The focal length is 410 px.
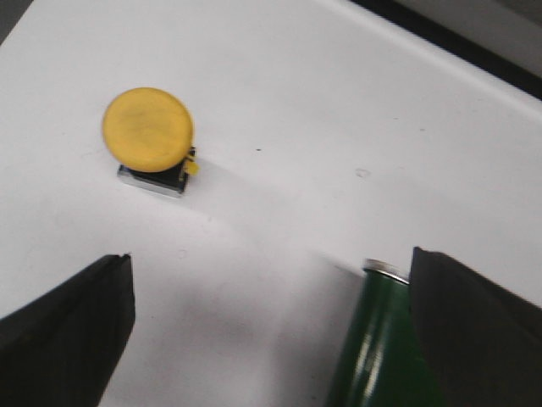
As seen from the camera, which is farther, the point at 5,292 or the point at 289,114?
the point at 289,114

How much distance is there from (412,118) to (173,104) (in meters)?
0.179

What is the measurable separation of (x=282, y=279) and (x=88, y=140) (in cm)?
14.2

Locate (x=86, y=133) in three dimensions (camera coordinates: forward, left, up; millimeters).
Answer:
(249, 110, 30)

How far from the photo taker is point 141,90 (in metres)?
0.185

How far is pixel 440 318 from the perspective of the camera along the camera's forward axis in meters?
0.094

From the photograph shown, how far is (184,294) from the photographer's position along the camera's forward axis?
23.9 cm

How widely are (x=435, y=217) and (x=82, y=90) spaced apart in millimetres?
239

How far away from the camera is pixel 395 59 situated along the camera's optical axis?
30.3cm

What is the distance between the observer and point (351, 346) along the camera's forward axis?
0.610 feet

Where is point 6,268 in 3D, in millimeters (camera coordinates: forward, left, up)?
(224, 142, -45)

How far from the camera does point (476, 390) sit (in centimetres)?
8.0

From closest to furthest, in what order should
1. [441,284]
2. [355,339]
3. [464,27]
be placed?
[441,284]
[355,339]
[464,27]

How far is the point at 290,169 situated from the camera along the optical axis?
0.268 meters

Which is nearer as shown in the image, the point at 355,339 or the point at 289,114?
the point at 355,339

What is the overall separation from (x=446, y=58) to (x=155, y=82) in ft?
0.693

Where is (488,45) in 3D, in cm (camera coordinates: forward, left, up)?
(30.3, -15.7, 10.1)

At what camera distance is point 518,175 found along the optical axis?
0.298m

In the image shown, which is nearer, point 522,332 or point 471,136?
point 522,332

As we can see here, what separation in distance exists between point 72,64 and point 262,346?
20.5 centimetres

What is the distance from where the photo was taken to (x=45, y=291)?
225 mm

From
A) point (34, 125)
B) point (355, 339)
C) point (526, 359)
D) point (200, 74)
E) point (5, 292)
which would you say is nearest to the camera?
point (526, 359)

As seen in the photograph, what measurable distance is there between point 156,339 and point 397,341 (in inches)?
5.09
